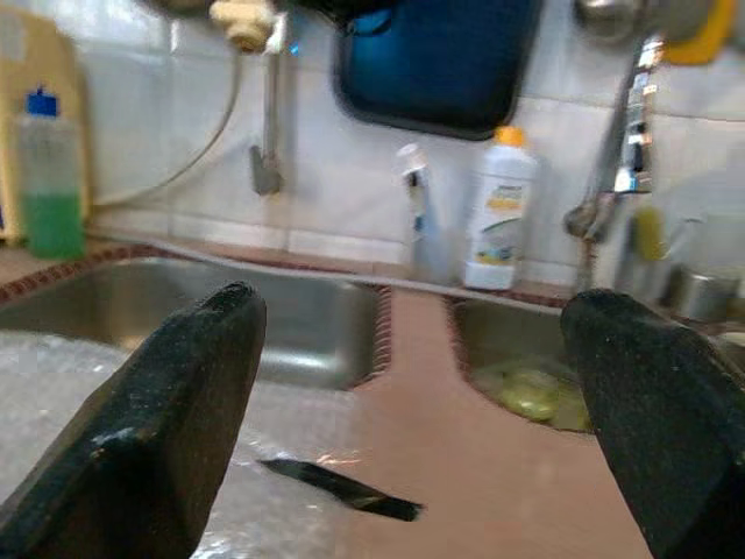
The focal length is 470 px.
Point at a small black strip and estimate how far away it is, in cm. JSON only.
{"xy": [339, 490], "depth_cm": 25.9}
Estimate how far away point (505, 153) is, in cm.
62.3
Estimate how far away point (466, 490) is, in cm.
28.1
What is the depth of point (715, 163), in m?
0.669
